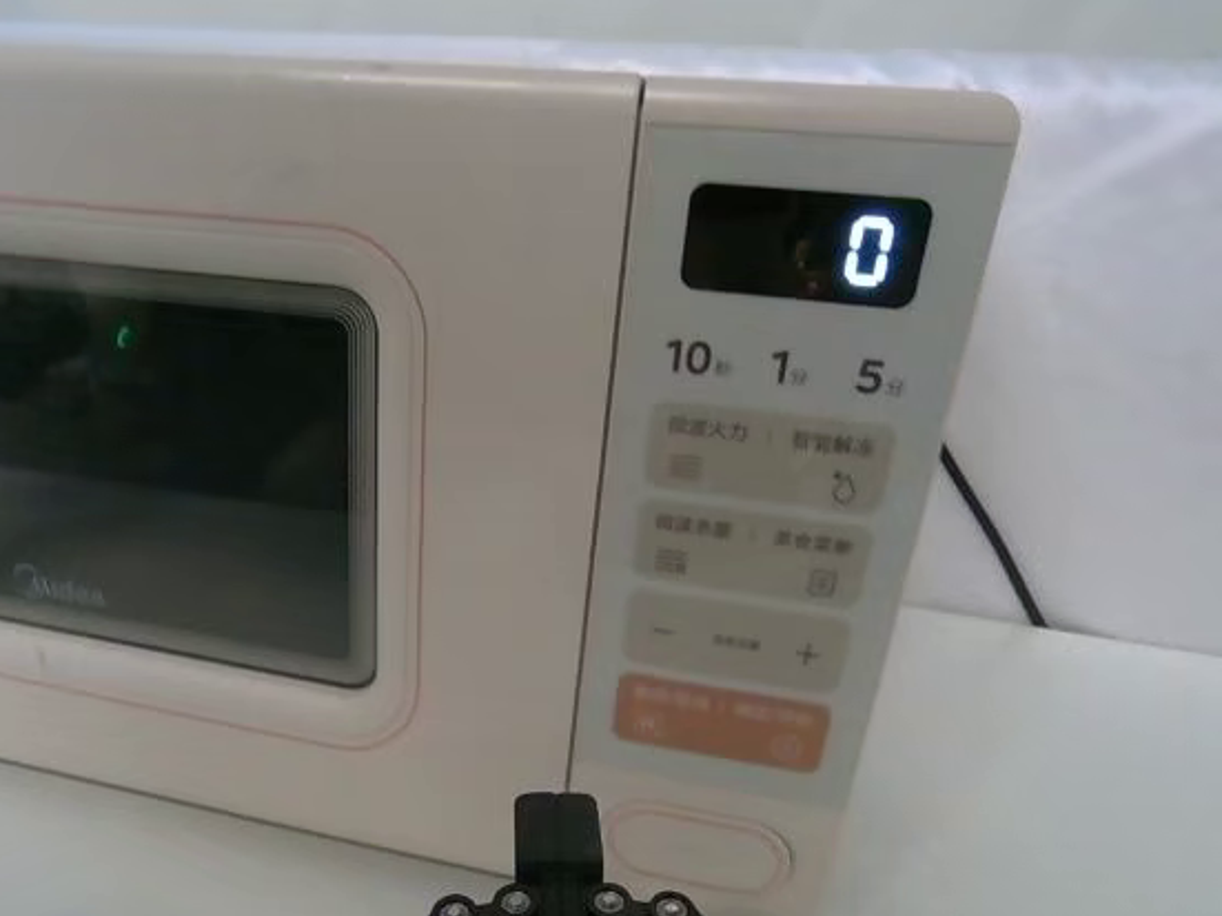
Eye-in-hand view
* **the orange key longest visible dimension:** 5.8 centimeters
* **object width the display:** 2.3 centimeters
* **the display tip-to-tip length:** 5.2 centimeters
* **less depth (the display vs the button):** The display
